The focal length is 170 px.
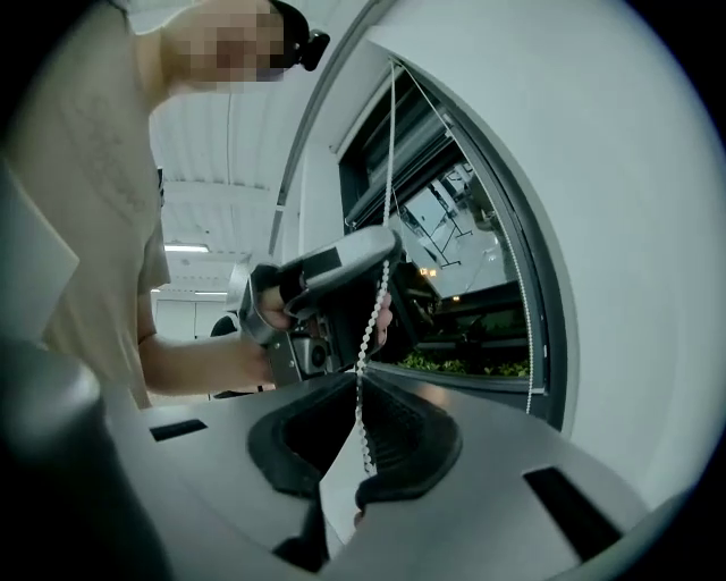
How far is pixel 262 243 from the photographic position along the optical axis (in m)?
2.83

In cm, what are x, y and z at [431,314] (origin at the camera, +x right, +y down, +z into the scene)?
(49.4, 18.6, 110.6)

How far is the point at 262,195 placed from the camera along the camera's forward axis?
1712 mm

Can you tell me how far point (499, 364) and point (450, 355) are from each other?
25.7cm

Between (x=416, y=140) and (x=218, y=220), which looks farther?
(x=218, y=220)

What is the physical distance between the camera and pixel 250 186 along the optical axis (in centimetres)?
163.3

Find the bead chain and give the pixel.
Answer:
(371, 320)

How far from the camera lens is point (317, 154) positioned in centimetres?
100.1

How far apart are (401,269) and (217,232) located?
294.2 cm

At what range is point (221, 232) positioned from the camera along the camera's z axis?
228.1 cm

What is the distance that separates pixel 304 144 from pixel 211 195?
1248 millimetres

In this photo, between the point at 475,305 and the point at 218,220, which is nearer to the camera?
the point at 475,305

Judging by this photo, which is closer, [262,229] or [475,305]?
[475,305]

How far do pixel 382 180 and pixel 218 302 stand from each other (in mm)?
6681

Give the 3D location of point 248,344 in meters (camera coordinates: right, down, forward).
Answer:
(-0.115, 0.059, 0.156)

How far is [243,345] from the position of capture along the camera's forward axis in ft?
0.51

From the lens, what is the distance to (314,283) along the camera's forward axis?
5.30 inches

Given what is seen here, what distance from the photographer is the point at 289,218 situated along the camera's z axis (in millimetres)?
1788
